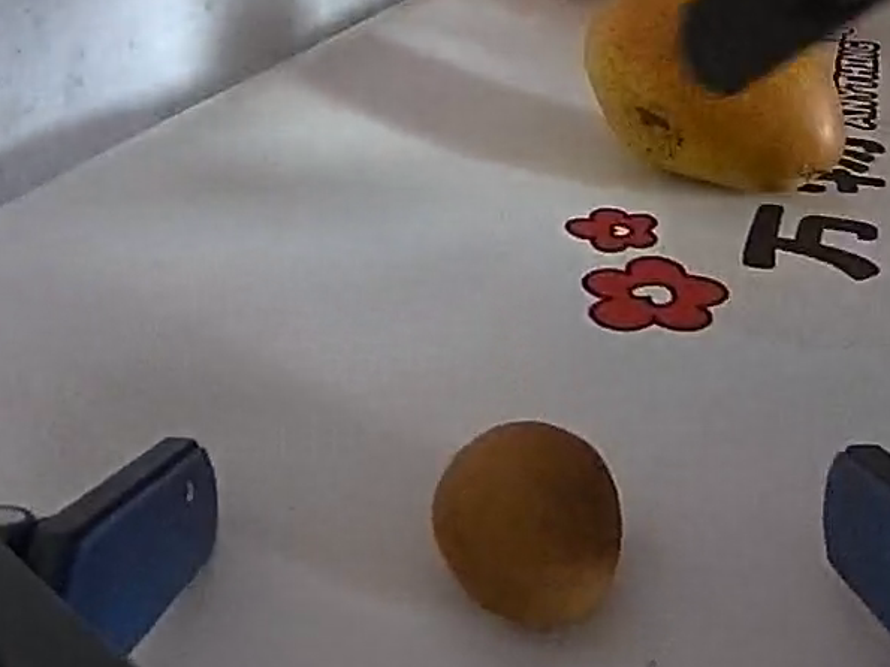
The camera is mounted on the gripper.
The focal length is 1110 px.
> How far is the big yellow fruit located at (772, 135) to the small brown round fruit located at (530, 527)? Answer in a sentence.
That's roughly 14.7 cm.
> gripper aperture needed for the small brown round fruit located at (530, 527)? Answer in a sentence.
I'd estimate 2.7 cm.
> Between the small brown round fruit located at (530, 527) and the big yellow fruit located at (772, 135), which is further from where the shot was taken? Answer in a sentence.
The big yellow fruit is farther.
